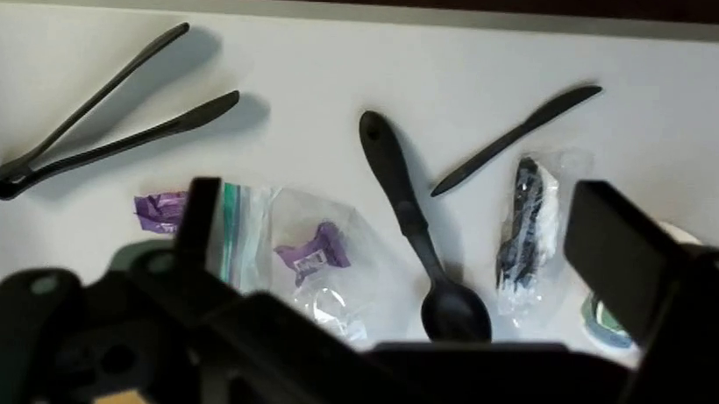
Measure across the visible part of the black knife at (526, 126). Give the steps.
Real size ≈ 14.6 cm
Edges: (436, 186), (591, 85)
Apparent size = √((591 − 436)² + (186 − 85)²) = 185 px
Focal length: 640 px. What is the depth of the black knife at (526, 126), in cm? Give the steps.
Depth = focal length × real size ÷ apparent size = 640 × 14.6 ÷ 185 = 50.5 cm
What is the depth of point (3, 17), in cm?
47.6
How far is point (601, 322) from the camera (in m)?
0.595
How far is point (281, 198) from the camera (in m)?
0.573
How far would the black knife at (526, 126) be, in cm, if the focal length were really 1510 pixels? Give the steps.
Depth = focal length × real size ÷ apparent size = 1510 × 14.6 ÷ 185 = 119.2 cm
